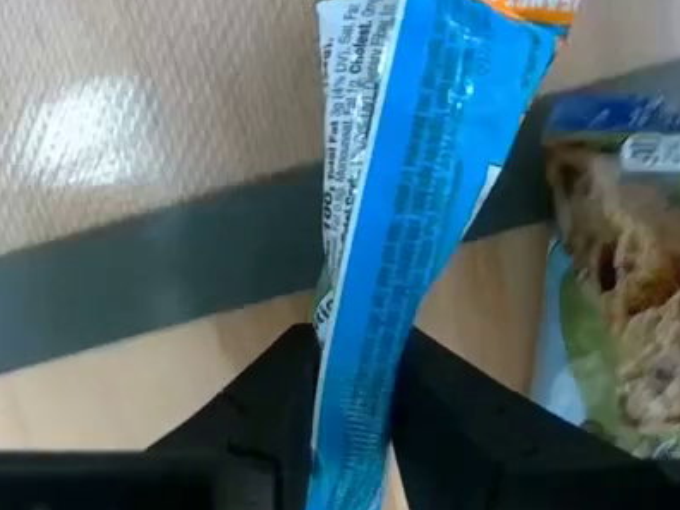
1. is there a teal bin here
no
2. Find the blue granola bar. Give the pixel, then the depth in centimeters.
419,196, 8.5 cm
